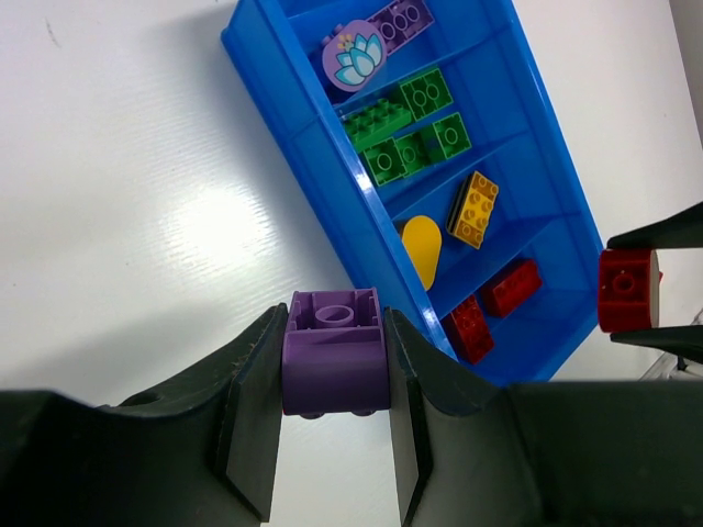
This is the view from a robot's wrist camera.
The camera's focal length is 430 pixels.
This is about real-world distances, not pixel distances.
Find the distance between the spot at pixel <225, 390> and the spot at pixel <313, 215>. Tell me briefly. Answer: About 26.1 centimetres, straight-line.
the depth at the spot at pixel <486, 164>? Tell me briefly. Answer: Approximately 41.2 centimetres.
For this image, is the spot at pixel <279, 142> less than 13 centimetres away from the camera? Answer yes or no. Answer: No.
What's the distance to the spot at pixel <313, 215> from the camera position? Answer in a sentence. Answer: Its depth is about 33.2 centimetres.
